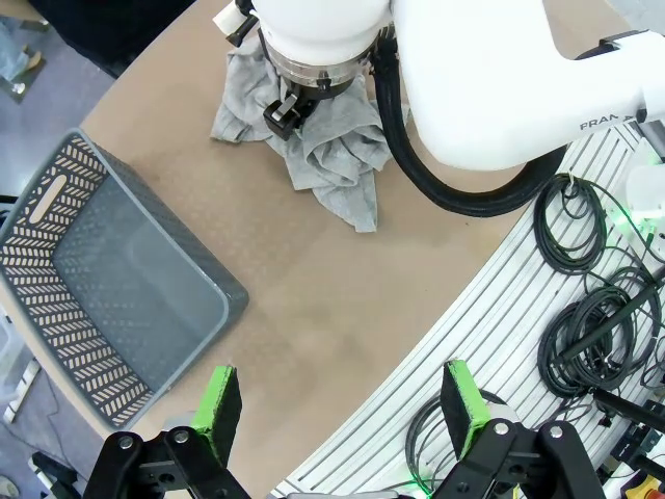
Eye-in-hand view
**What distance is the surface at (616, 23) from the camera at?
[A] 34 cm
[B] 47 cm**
B

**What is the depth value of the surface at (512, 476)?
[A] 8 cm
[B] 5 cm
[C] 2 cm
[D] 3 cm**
A

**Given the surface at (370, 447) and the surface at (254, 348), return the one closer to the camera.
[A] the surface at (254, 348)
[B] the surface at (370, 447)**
A

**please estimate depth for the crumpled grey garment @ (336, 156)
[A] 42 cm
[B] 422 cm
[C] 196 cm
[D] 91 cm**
A

